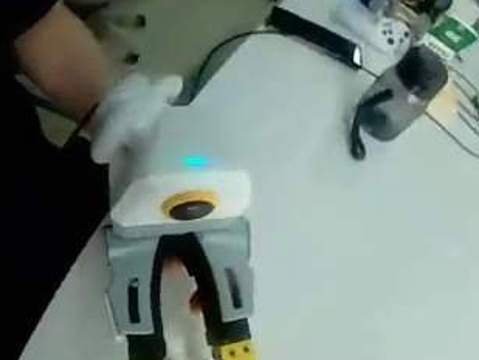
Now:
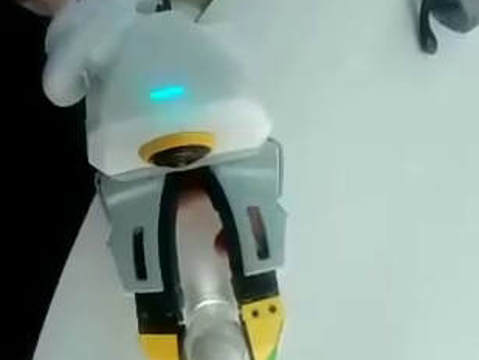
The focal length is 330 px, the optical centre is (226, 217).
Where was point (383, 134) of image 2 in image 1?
[320, 224]
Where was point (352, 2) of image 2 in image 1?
[298, 117]
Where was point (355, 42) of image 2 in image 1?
[298, 150]
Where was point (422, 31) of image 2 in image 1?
[353, 141]
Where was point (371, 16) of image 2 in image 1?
[312, 129]
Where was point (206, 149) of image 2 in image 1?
[211, 207]
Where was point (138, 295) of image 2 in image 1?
[130, 336]
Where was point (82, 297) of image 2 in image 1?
[55, 348]
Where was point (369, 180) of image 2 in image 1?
[309, 261]
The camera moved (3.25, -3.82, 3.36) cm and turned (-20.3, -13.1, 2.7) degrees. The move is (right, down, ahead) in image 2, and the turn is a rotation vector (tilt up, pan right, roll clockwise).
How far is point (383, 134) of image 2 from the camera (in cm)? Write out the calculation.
In image 1: (320, 224)
Lens distortion: too large to triangulate
Depth by eye ≈ 23.7 cm
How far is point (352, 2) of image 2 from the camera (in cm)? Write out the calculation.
In image 1: (298, 117)
Lens distortion: too large to triangulate
Depth by eye ≈ 24.2 cm
